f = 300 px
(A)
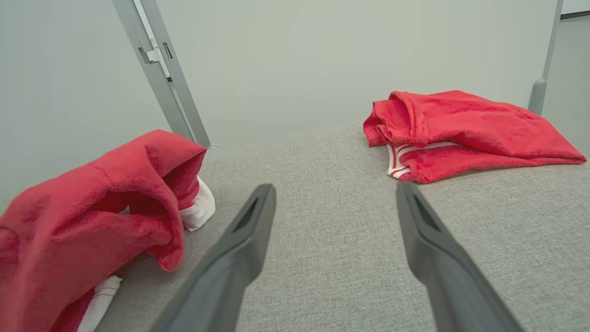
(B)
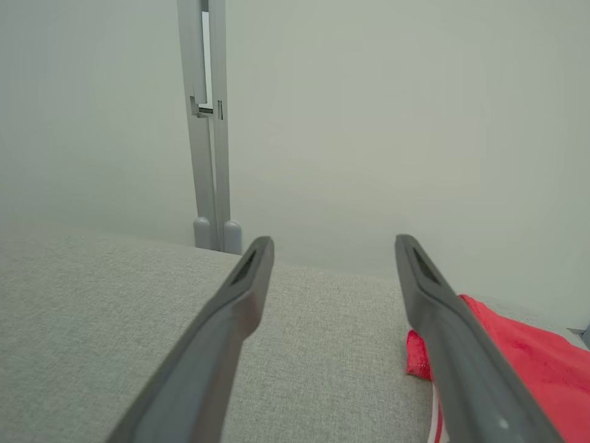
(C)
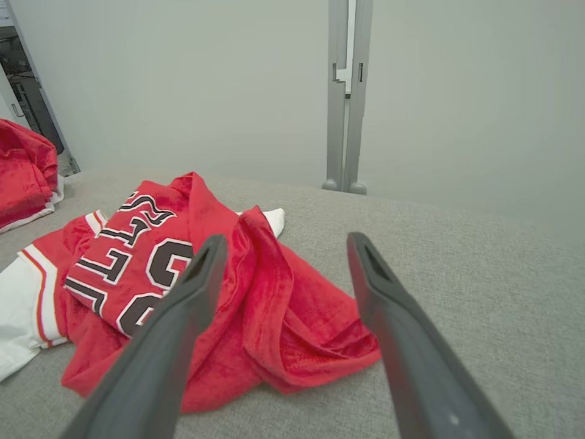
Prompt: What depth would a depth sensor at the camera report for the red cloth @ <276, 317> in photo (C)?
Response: 180 mm

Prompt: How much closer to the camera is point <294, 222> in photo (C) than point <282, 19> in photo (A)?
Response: 333 mm

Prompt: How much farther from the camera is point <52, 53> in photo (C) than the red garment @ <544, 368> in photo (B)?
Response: 639 mm

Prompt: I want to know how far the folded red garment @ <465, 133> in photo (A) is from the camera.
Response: 299 mm

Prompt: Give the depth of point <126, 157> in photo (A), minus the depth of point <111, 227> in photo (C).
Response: -37 mm

